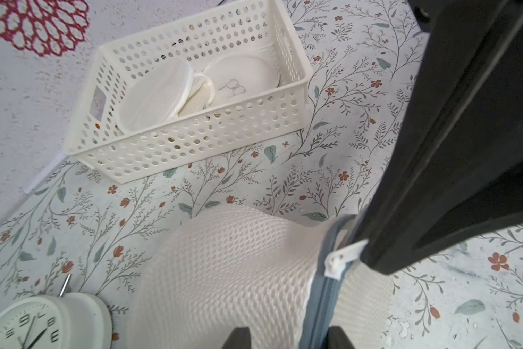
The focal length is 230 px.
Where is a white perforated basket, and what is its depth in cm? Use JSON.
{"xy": [248, 26], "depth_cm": 45.3}
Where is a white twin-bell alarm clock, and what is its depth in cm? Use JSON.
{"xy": [42, 348], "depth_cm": 22.6}
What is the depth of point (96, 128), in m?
0.357
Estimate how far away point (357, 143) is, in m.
0.337
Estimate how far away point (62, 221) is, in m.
0.349
